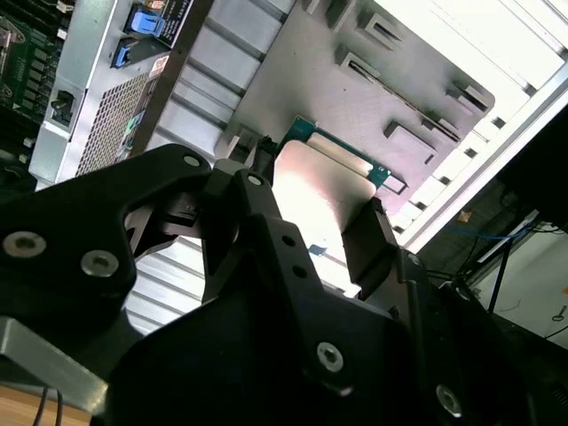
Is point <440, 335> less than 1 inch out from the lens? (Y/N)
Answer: N
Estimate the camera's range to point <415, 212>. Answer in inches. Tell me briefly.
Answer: Depth: 16.5 inches.
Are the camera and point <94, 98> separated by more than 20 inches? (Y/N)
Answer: N
